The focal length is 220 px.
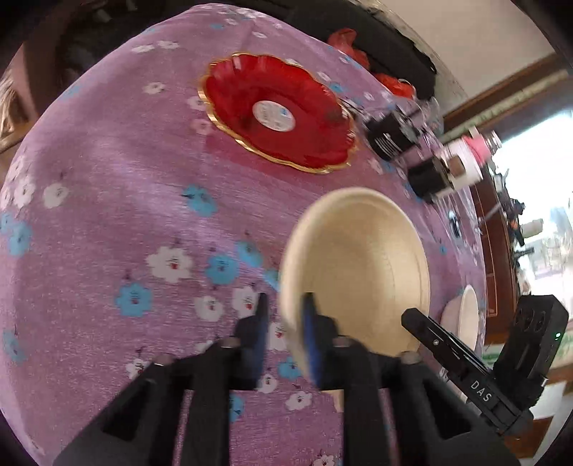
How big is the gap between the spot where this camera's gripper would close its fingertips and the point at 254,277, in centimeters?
2.8

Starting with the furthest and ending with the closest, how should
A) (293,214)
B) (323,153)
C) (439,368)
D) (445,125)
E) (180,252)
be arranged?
(445,125) → (439,368) → (323,153) → (293,214) → (180,252)

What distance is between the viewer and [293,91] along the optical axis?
19.9cm

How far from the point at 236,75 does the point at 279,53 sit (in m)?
0.151

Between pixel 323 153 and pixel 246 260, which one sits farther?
pixel 323 153

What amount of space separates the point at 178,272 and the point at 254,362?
0.254 feet

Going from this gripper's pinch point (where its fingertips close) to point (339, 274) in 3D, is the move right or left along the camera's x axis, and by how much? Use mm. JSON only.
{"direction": "right", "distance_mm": 43}

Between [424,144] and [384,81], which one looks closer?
[424,144]

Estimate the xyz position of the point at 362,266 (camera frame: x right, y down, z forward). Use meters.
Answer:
(0.066, 0.021, 0.182)

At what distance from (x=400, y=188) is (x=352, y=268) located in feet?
0.565

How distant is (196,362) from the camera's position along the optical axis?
0.213ft

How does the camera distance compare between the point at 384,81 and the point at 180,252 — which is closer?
the point at 180,252

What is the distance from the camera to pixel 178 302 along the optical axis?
0.117 metres

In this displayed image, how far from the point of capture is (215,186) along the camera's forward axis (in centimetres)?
14.4

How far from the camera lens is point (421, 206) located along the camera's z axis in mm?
295

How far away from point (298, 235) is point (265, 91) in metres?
0.173

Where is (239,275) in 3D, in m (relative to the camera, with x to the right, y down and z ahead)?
(-0.030, 0.022, 0.140)

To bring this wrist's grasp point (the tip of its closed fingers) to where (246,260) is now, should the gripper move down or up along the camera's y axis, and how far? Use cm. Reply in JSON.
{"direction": "up", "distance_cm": 2.2}

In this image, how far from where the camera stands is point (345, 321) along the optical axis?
16.6cm

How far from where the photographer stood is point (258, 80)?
0.581 ft

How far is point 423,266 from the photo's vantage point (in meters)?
0.168

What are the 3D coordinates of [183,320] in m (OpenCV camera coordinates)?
(-0.061, 0.047, 0.116)

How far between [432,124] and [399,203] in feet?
3.362

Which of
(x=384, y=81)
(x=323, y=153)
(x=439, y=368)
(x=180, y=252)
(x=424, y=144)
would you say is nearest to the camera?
(x=180, y=252)

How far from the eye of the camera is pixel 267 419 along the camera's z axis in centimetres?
12.1

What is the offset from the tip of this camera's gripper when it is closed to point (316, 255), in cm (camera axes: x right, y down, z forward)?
(2.3, -2.5, 3.3)

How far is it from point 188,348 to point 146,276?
50 millimetres
